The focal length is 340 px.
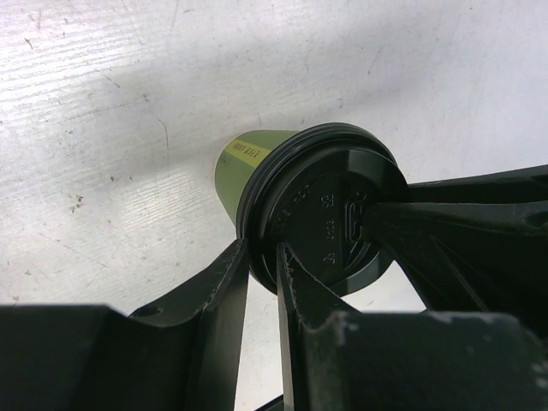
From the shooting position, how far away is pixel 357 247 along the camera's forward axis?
164 mm

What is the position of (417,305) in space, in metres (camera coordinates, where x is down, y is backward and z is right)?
(0.115, -0.402, 0.174)

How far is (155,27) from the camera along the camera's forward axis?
203mm

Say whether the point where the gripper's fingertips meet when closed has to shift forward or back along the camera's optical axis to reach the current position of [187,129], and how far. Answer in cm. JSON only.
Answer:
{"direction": "forward", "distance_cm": 8.1}

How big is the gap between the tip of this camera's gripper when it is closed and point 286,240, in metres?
0.012

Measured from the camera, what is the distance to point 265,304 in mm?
307

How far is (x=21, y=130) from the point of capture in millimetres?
192

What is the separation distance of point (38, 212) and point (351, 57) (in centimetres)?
24.7

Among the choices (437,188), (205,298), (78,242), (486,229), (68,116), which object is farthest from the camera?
(78,242)

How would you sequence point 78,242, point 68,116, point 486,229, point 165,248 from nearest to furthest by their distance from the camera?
point 486,229 → point 68,116 → point 78,242 → point 165,248

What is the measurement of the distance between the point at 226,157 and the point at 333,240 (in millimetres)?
103

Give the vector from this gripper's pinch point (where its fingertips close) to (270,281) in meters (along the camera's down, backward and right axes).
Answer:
(0.016, -0.007, 0.004)

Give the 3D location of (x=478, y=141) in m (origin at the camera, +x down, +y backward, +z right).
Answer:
(-0.071, -0.353, 0.218)

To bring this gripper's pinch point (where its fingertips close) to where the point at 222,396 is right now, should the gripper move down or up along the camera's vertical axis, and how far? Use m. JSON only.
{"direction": "down", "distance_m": 0.030}

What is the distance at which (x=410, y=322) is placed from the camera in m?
0.033

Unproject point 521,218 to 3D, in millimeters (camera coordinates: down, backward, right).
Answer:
(3, -98, 74)

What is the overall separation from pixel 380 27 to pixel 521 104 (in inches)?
8.34

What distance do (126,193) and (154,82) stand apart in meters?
0.075

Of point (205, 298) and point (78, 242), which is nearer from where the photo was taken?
point (205, 298)

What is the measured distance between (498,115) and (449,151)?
0.240 ft

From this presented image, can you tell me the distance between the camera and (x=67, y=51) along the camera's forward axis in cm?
18.9

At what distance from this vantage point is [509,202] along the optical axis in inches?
5.05

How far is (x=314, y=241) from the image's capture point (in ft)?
0.511

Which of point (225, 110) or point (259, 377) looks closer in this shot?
point (225, 110)

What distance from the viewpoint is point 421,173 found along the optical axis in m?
0.334

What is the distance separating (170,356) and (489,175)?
144mm

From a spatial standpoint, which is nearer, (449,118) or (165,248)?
(165,248)
